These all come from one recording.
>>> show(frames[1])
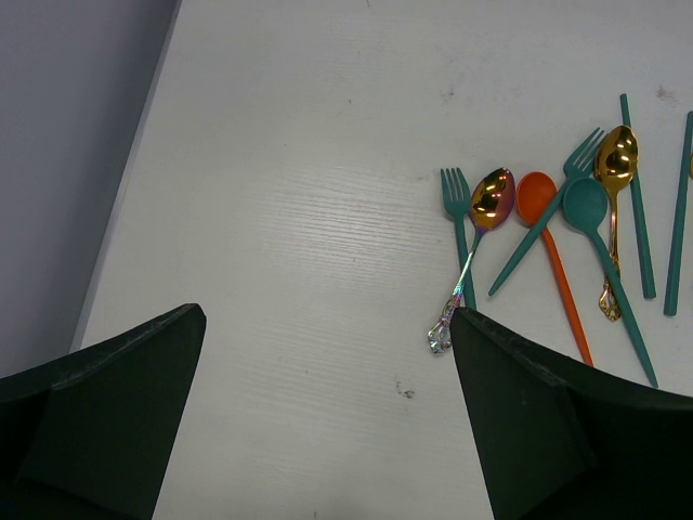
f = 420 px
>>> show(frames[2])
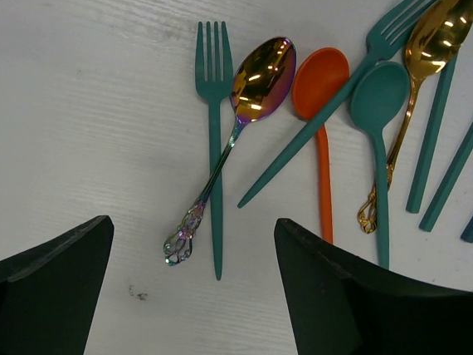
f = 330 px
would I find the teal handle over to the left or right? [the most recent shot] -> right
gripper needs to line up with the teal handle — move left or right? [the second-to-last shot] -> right
